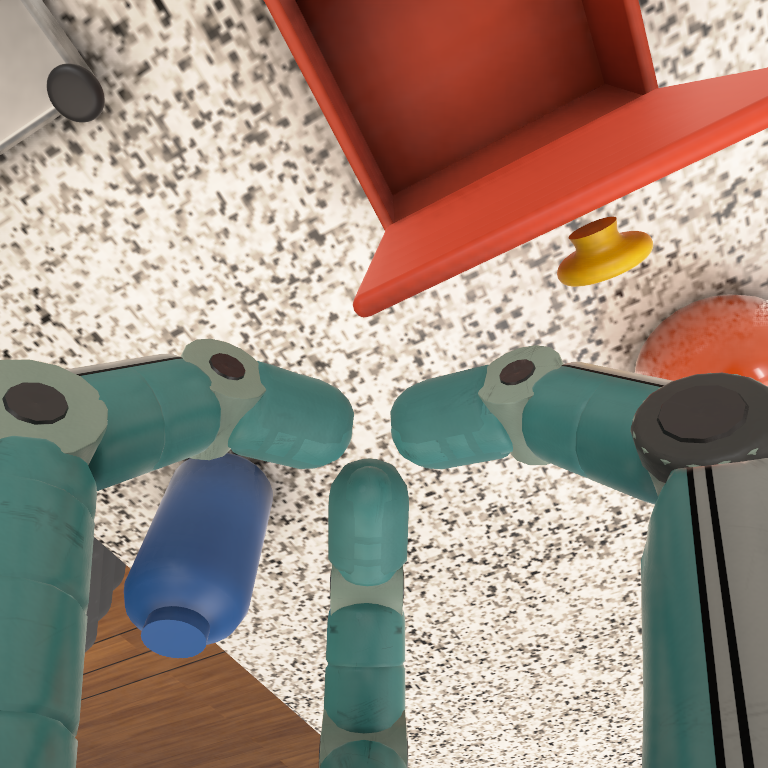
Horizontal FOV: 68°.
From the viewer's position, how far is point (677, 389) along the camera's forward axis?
3.15 inches

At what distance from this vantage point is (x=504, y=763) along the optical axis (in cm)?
61.9

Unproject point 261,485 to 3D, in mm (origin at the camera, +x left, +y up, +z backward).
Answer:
(81, -67, -379)

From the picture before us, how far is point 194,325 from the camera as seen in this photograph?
33.1 cm

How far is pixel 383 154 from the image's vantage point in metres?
0.28

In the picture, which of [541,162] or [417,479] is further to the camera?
[417,479]

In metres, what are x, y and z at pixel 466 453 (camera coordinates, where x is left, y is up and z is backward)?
(-0.016, -0.013, -0.109)

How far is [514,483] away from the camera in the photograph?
0.40m

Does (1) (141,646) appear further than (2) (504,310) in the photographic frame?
Yes

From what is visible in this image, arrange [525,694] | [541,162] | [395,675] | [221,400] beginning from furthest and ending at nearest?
[525,694], [541,162], [395,675], [221,400]

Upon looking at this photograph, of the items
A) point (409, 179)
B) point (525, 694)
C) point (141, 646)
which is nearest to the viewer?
point (409, 179)

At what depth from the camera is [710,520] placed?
0.06 m

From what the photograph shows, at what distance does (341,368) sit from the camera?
348 millimetres

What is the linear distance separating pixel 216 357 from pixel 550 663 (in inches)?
20.50

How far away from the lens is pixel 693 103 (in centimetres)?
14.7

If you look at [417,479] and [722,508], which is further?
[417,479]

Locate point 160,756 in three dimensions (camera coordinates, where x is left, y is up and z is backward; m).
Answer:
(0.974, -1.624, -2.500)

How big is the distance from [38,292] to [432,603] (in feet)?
1.18

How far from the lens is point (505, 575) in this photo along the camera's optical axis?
17.79 inches

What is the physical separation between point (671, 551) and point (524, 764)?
69.2 centimetres

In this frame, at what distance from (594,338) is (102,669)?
7.912 ft

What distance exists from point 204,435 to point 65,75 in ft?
0.71

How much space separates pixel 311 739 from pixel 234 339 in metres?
2.60
